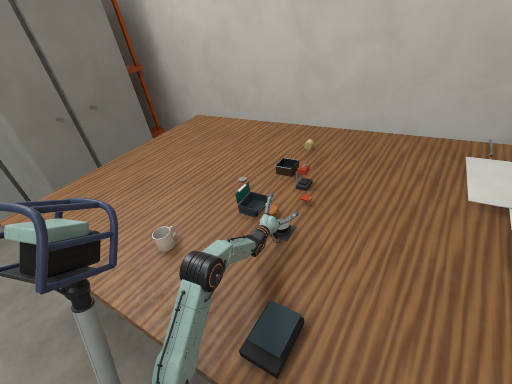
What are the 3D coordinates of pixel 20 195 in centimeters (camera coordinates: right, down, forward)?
(-271.9, 4.0, 316.8)

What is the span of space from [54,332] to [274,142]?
217.6cm

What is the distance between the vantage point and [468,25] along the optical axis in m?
1.724

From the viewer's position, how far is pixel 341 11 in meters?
2.043

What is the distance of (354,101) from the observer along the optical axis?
2349mm

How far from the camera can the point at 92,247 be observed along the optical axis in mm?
677

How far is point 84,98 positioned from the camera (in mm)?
2470

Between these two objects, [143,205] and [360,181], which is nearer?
[360,181]

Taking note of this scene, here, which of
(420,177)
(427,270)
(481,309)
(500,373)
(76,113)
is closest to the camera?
(500,373)

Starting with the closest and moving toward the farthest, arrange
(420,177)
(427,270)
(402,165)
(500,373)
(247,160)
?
(500,373), (427,270), (420,177), (402,165), (247,160)

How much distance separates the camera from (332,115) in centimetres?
252.2

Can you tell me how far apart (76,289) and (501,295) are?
1.321 meters

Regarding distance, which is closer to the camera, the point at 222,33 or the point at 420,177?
the point at 420,177

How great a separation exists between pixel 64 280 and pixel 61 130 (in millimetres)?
2339

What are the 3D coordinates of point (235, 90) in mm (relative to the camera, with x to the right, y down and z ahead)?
(-220, -1090, 2947)

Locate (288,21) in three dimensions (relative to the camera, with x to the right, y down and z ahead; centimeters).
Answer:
(27.0, -141.6, 228.0)

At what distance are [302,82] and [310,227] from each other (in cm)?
165.1

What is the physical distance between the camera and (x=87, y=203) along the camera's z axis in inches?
25.44

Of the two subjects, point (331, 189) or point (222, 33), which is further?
point (222, 33)

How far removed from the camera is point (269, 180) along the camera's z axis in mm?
1751

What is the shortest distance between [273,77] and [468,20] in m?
1.477

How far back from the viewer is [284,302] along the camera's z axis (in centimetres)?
104.0

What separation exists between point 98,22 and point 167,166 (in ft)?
5.009
